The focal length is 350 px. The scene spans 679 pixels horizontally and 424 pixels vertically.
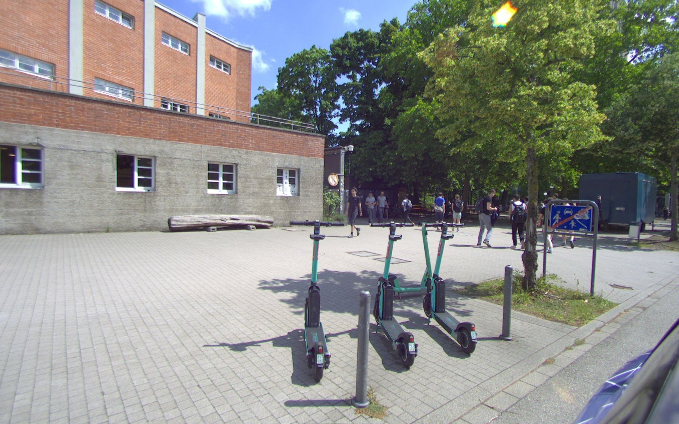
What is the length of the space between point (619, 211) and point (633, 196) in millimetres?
944

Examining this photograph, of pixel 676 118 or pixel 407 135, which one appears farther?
pixel 407 135

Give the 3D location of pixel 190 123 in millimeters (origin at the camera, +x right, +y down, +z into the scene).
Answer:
(-5283, -2963, 12817)

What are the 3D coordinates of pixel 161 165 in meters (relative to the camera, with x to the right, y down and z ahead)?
(-6.04, -1.42, 12.26)

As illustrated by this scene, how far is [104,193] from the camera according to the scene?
36.9 ft

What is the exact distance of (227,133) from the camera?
13.7 meters

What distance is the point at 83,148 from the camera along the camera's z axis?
10883 mm

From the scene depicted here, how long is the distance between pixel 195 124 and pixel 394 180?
15.5 meters

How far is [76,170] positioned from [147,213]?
2.37 meters

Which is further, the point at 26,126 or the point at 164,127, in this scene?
the point at 164,127

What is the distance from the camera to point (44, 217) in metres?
10.3

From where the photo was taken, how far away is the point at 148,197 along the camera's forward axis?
12019 millimetres

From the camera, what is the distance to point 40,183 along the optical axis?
10.4 metres

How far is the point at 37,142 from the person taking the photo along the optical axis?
33.5ft

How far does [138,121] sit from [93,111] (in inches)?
49.0

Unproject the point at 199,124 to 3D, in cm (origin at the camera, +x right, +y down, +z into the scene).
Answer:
(-500, -297, 1301)

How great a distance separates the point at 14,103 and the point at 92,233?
158 inches

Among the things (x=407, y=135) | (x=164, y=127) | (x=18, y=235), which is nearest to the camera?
(x=18, y=235)

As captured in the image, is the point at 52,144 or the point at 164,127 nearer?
the point at 52,144

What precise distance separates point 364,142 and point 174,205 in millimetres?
16542

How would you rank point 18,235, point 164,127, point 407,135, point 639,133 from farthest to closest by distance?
1. point 407,135
2. point 639,133
3. point 164,127
4. point 18,235

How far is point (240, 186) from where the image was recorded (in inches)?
554

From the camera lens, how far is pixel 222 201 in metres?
13.6
